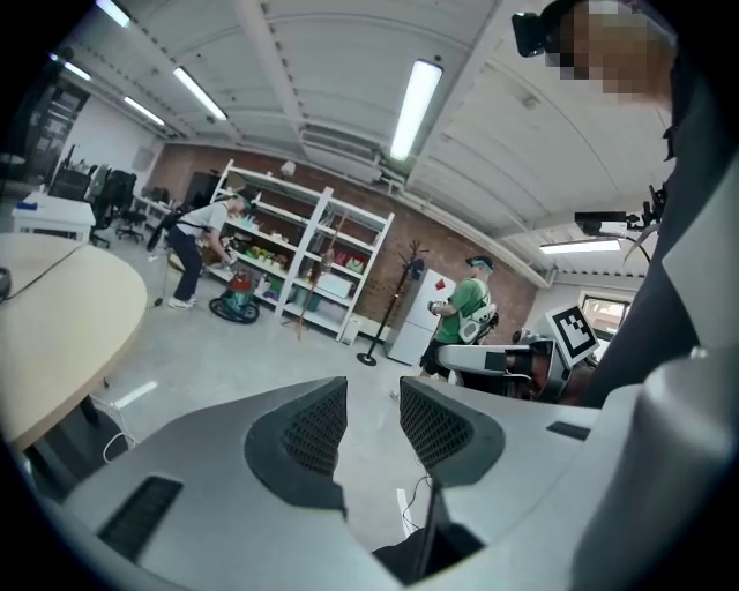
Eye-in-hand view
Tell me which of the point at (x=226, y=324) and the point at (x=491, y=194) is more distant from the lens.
The point at (x=491, y=194)
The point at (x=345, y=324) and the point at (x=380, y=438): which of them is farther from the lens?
The point at (x=345, y=324)
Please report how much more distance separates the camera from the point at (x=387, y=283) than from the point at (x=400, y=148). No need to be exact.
1.5 m
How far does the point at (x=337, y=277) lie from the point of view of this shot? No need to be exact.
2.3 m
